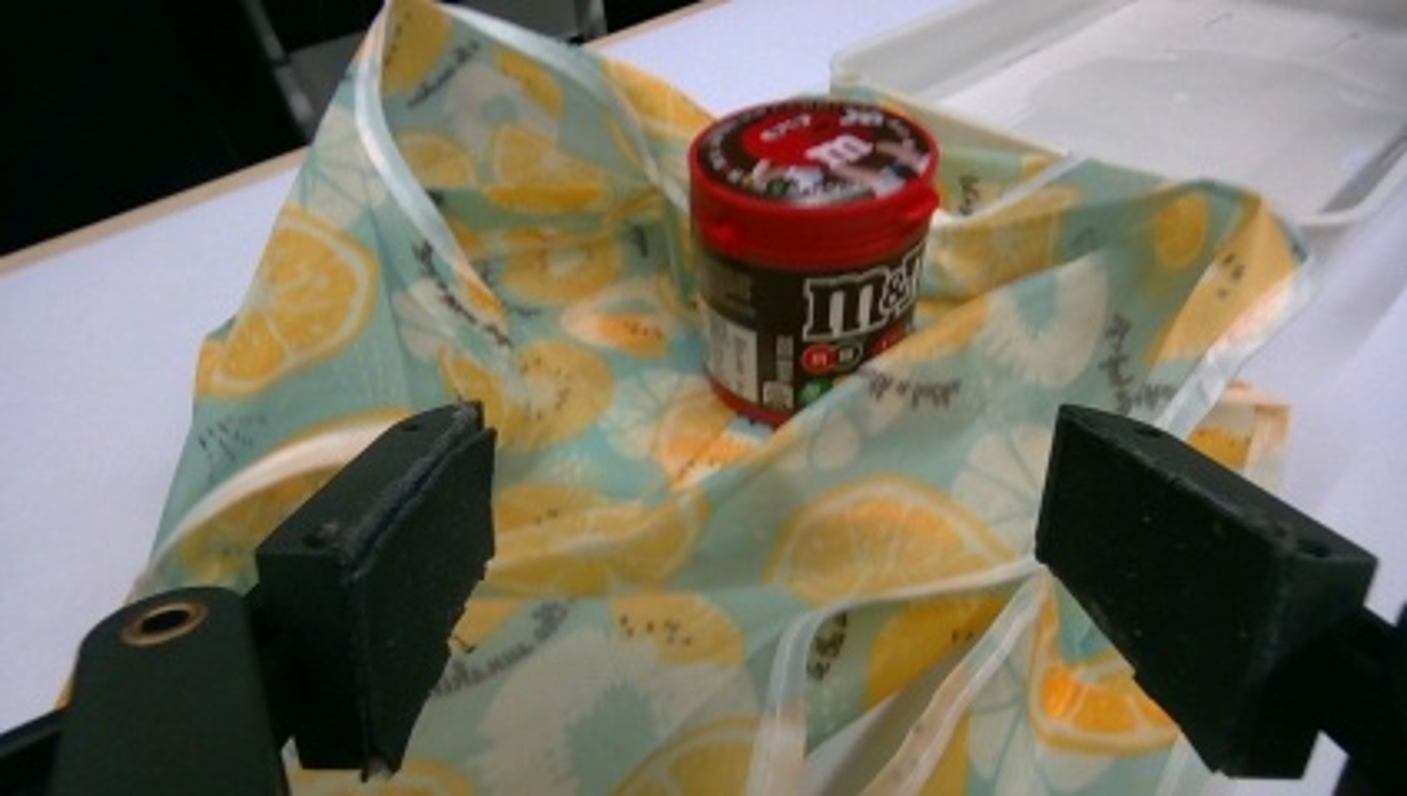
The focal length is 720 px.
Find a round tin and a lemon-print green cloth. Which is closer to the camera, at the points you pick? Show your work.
Round tin: at (814, 197), depth: about 16.6 cm
Lemon-print green cloth: at (764, 588), depth: about 14.6 cm
Comparison: 14.6 < 16.6
Answer: lemon-print green cloth
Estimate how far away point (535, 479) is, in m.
0.199
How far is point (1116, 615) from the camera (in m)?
0.083
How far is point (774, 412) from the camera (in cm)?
20.9
